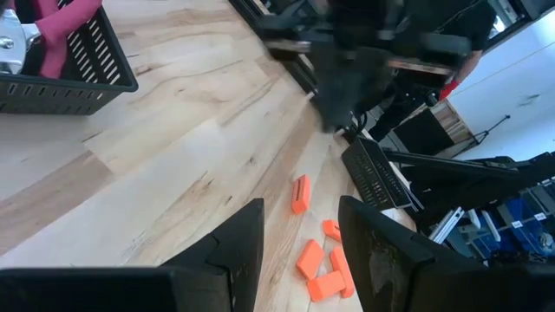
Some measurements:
Input: Please say distance from gripper finger tip until the black slotted basket at (375, 178). Answer in cm.
Output: 44.4 cm
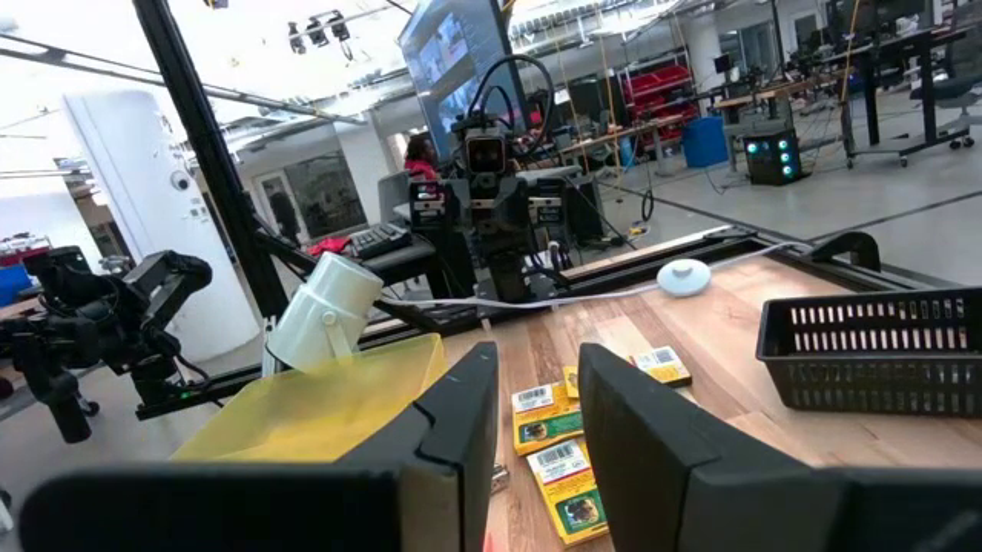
Input: Please say distance from gripper finger tip until the black slotted basket at (898, 336). Answer in cm.
Output: 44.6 cm
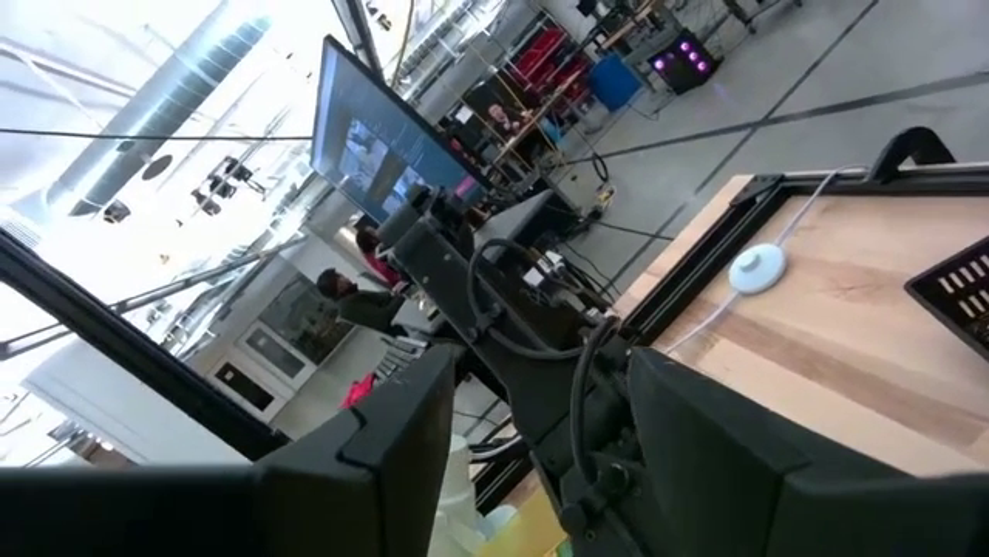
Input: Please say distance from gripper finger tip until the black slotted basket at (949, 288). Answer in cm.
Output: 42.3 cm
